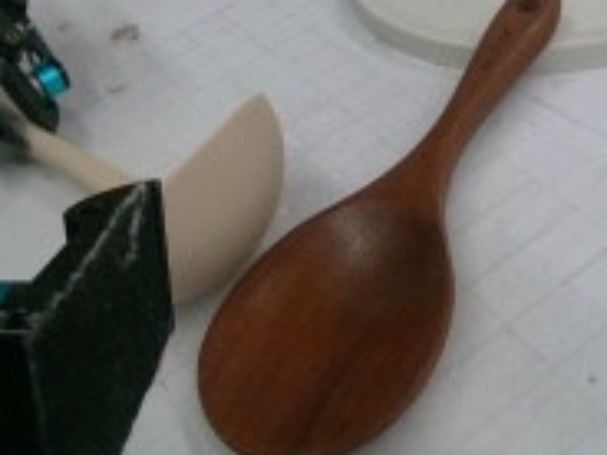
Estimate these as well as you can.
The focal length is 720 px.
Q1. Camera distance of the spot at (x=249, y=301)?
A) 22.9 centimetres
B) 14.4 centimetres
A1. A

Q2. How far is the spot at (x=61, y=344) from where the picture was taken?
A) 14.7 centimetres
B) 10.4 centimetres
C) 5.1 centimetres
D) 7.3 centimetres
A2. D

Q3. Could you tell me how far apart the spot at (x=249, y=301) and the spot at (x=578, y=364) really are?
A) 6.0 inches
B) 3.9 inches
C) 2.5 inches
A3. B

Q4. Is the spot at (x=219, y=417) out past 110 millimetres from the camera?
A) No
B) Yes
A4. B

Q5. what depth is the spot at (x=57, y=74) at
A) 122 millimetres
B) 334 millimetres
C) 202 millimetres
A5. B

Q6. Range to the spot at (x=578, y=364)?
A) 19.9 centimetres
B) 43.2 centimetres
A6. A

